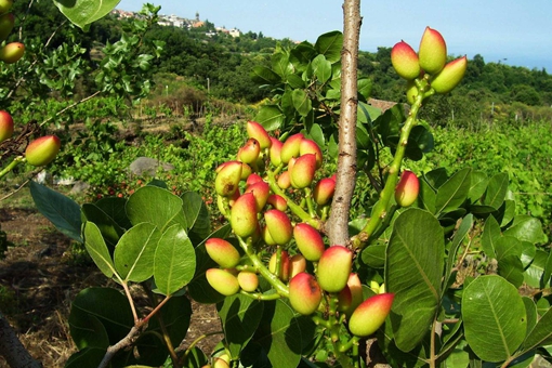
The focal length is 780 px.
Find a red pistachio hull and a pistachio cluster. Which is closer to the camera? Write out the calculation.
Red pistachio hull: pixel (370, 314), depth: about 35.6 cm
Pistachio cluster: pixel (286, 234), depth: about 39.4 cm
Depths: 35.6 < 39.4
Answer: red pistachio hull
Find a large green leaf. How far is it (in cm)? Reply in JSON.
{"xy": [415, 275], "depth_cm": 37.0}
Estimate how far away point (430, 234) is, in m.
0.368
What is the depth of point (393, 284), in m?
0.367
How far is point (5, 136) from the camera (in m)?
0.453
